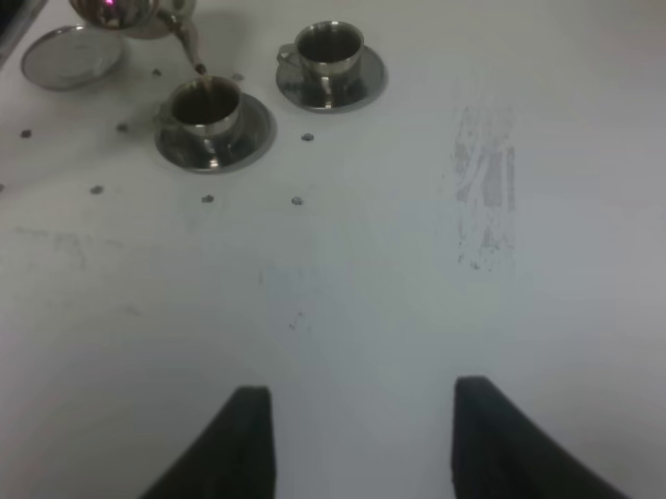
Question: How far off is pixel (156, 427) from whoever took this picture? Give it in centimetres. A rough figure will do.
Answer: 38 centimetres from the camera.

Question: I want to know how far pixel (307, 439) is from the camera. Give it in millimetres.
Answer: 369 millimetres.

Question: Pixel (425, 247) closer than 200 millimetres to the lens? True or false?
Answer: False.

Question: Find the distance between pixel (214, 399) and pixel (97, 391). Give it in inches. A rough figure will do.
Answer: Straight line: 3 inches.

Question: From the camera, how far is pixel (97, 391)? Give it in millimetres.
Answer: I'd say 397 millimetres.

